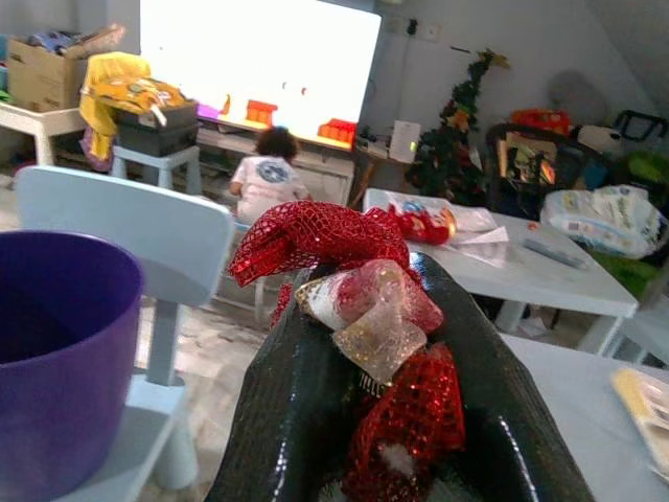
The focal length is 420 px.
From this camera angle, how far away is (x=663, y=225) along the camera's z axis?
1561 millimetres

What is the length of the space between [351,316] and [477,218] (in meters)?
1.34

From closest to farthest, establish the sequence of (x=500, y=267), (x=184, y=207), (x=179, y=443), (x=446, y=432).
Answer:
1. (x=446, y=432)
2. (x=184, y=207)
3. (x=179, y=443)
4. (x=500, y=267)

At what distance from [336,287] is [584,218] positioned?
70.85 inches

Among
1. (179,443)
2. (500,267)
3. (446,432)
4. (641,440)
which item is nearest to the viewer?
(446,432)

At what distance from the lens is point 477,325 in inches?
2.69

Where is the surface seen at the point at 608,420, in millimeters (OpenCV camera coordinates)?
(184, 116, 278)

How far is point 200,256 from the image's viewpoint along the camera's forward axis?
713 mm

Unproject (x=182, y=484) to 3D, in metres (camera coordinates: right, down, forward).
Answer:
(-0.315, 0.511, 0.900)

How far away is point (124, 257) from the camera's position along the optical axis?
2.012 feet

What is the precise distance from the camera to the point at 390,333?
2.37 inches

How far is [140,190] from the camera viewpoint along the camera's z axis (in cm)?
69.7

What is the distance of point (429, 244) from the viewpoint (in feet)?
3.72

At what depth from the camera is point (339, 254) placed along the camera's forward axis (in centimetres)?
7.1

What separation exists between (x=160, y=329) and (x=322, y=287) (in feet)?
2.62

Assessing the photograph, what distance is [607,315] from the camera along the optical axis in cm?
112.6

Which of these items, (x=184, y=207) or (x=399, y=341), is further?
(x=184, y=207)

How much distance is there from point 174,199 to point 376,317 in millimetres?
693

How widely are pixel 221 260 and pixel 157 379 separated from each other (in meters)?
0.29

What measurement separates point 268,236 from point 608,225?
1.81 m

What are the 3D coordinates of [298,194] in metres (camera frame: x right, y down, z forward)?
(-0.131, -0.202, 1.697)

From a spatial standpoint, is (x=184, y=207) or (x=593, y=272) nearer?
(x=184, y=207)

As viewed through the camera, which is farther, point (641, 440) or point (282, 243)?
point (641, 440)
